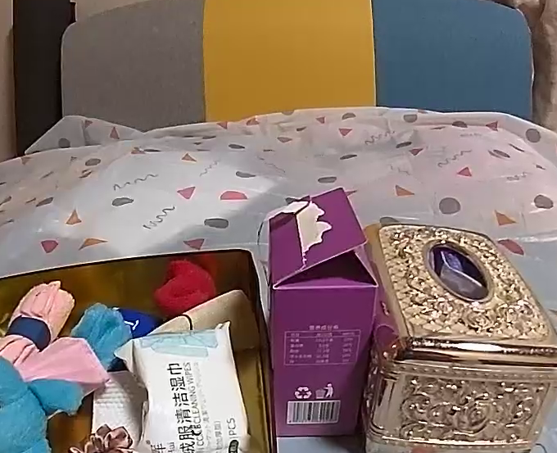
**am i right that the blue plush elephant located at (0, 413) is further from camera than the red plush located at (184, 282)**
no

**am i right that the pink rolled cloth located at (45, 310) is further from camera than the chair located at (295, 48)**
no

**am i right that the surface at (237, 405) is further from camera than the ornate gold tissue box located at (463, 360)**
yes

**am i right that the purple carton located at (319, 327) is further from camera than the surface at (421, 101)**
no

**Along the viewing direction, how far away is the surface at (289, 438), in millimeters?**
roughly 312 millimeters

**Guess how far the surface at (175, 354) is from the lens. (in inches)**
roughly 12 inches

